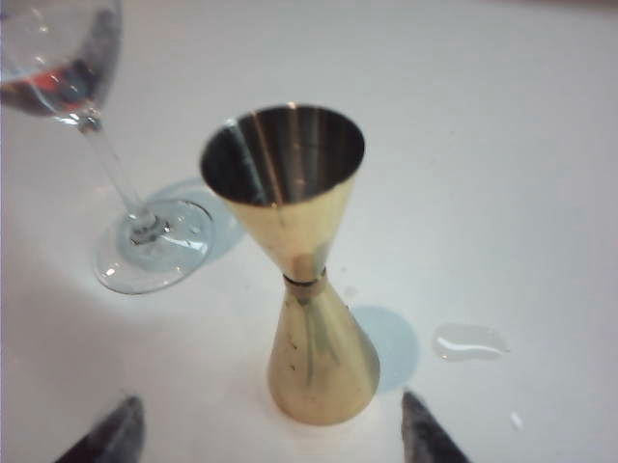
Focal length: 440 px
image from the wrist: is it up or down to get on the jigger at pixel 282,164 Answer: up
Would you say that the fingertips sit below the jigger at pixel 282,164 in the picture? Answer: yes
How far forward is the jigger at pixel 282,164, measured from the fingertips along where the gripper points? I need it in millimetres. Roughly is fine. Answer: 57 mm
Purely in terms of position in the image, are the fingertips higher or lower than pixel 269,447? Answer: higher
